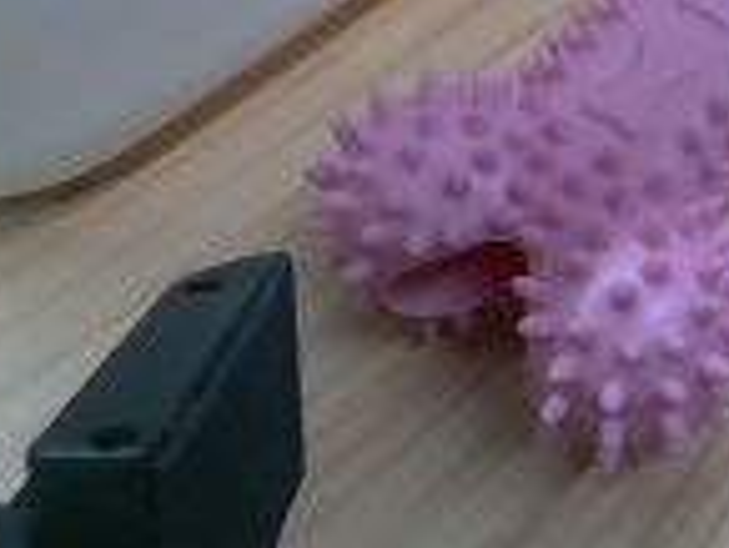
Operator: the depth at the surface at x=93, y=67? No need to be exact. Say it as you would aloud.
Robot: fourteen centimetres
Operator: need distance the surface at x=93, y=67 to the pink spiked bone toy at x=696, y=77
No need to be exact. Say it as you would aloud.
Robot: seven centimetres
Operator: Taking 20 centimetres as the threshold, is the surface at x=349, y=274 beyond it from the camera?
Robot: no
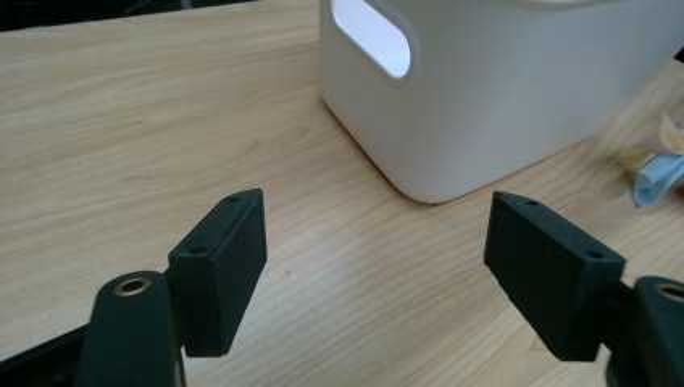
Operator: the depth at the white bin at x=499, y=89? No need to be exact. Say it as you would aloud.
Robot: seventeen centimetres
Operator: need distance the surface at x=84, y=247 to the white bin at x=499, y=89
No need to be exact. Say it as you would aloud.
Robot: twenty-five centimetres
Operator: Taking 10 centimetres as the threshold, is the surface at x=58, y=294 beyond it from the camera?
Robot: yes
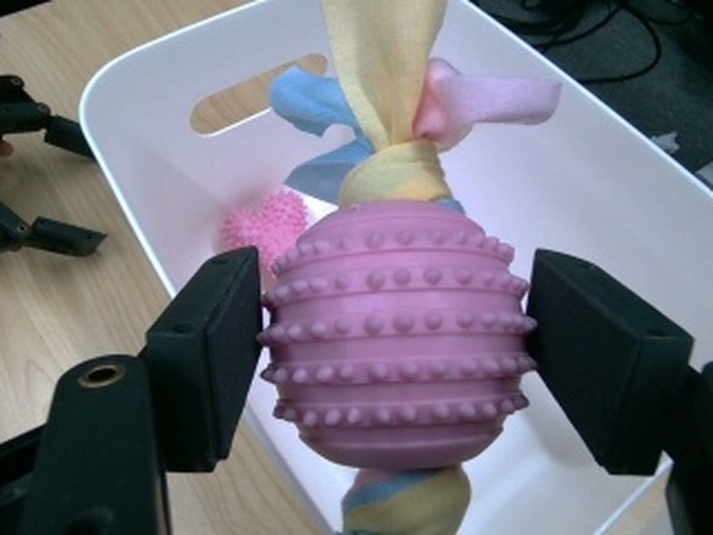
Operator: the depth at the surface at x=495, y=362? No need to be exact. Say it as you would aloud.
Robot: eight centimetres
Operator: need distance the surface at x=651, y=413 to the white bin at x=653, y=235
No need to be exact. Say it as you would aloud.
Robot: seventeen centimetres
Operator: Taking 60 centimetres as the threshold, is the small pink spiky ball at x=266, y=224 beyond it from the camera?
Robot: no
